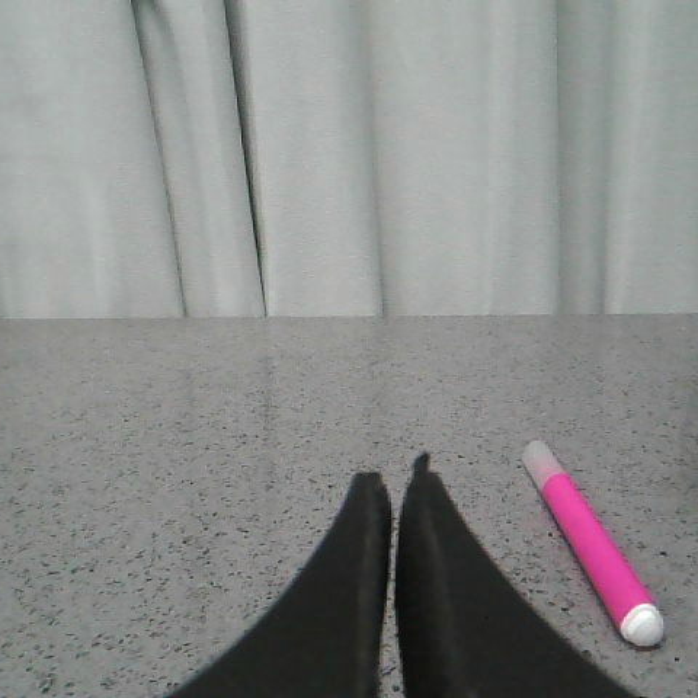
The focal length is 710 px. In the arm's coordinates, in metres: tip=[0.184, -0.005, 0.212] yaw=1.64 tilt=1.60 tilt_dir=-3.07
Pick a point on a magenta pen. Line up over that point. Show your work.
Magenta pen: pixel (633, 611)
Going straight down, the gripper lands: below the image
Offset right in the image ~ 0.076 m
Offset up in the image ~ 0.101 m
Image right, in the arm's axes = (cos(yaw), sin(yaw)) = (cos(1.64), sin(1.64)) = (-0.069, 0.998)
Image up, in the arm's axes = (-sin(yaw), cos(yaw)) = (-0.998, -0.069)
Move = offset right * image right + offset up * image up = 0.076 * (-0.069, 0.998) + 0.101 * (-0.998, -0.069) = (-0.106, 0.069) m
Goal = tip + move = (0.184, -0.005) + (-0.106, 0.069) = (0.078, 0.064) m
Length of the move = sqrt((-0.106)**2 + 0.069**2) = 0.126 m
Lined up before the move (within 0.02 m)? 0.126 >= 0.02, so no
